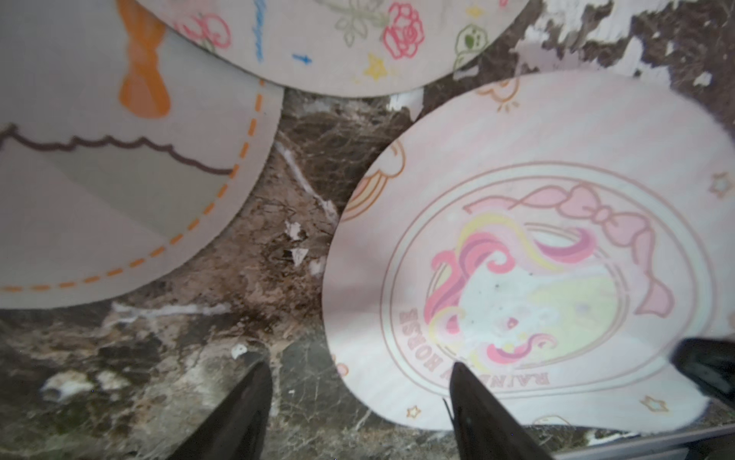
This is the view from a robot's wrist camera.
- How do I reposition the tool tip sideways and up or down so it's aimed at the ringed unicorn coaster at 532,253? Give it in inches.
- 2.9 inches right; 1.1 inches up
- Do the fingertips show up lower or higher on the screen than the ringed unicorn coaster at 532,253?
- lower
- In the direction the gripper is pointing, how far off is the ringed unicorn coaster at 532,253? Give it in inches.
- 1.3 inches
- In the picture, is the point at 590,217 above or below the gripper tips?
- above
